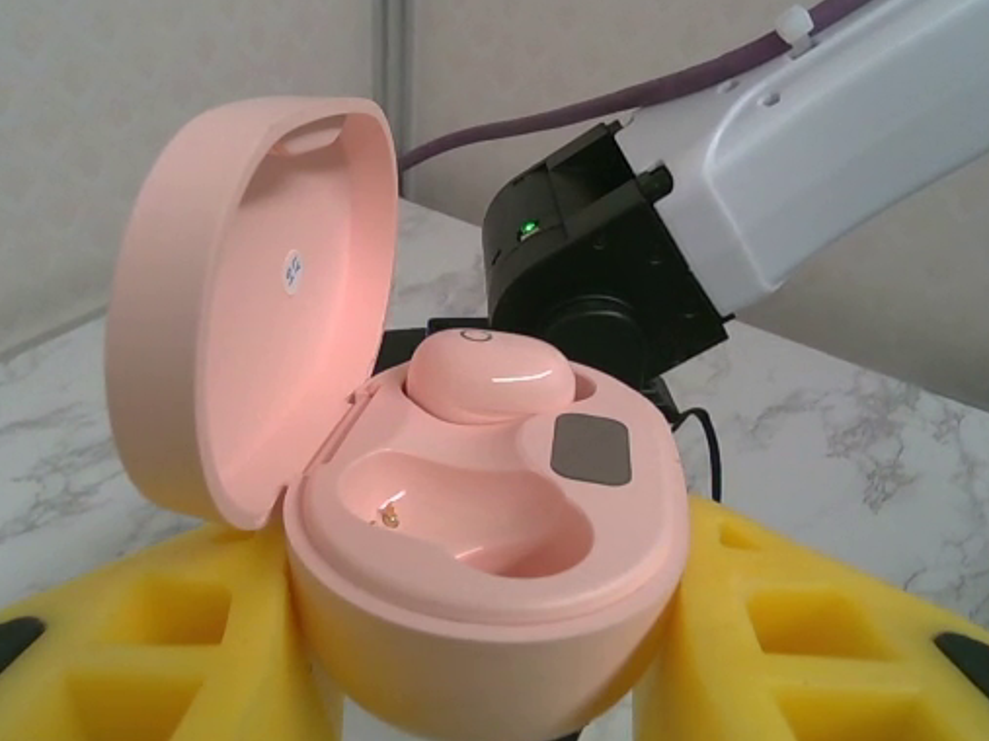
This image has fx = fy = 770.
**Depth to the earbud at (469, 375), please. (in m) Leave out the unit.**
0.092

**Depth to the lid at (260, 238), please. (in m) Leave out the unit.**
0.081

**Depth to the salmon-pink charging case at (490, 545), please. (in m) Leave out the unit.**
0.075

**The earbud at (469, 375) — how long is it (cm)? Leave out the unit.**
2.1

